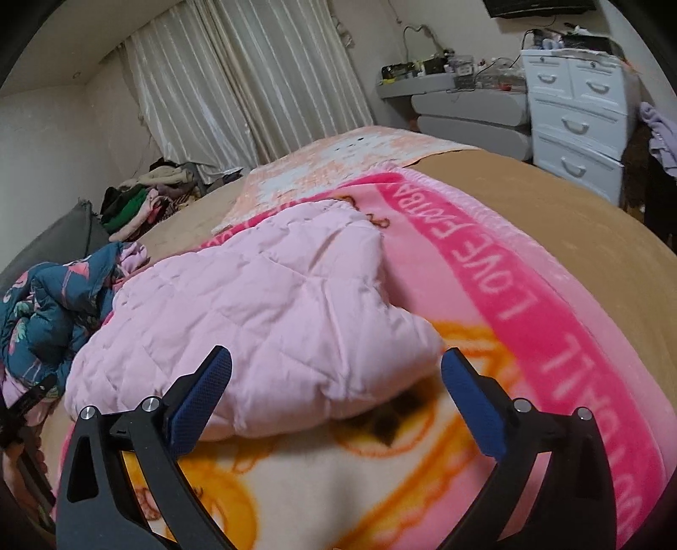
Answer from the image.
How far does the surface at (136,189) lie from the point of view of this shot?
1608 millimeters or so.

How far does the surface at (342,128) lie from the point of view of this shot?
2358 millimeters or so.

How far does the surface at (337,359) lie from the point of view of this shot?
167 millimeters or so.

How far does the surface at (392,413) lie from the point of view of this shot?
186 millimeters or so.

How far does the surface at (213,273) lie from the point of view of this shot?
256 millimeters or so.

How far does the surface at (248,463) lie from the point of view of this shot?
184 millimeters or so.

